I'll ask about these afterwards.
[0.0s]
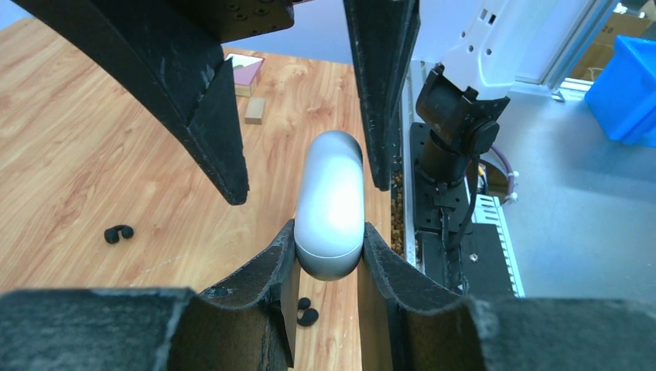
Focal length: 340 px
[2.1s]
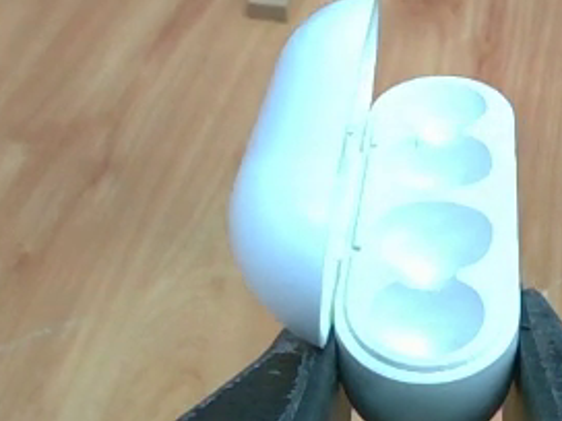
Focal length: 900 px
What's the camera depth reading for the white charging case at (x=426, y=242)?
Roughly 11.6 centimeters from the viewpoint.
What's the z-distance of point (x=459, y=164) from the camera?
Around 12.5 centimeters.
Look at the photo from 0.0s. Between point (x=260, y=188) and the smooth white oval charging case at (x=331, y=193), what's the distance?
It's about 31.8 centimeters.
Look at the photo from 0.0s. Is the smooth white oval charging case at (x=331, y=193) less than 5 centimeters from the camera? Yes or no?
No.
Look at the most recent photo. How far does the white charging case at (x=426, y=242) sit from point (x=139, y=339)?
Roughly 30.9 centimeters in a straight line.
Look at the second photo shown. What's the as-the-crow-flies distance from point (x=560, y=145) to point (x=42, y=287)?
Roughly 27.6 centimeters in a straight line.
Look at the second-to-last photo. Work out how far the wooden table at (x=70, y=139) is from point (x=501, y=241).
About 56.9 centimeters.
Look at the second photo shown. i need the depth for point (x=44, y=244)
It's 44.4 centimeters away.
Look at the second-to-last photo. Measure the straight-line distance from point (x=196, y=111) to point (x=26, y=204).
Around 38.4 centimeters.
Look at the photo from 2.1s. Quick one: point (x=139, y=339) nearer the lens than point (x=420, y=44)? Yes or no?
Yes.
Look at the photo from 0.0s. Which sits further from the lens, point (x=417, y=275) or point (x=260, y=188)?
Point (x=260, y=188) is further.
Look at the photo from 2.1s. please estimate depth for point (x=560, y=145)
48.3 centimeters or so.
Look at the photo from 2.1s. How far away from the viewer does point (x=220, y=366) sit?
About 40.0 centimeters.
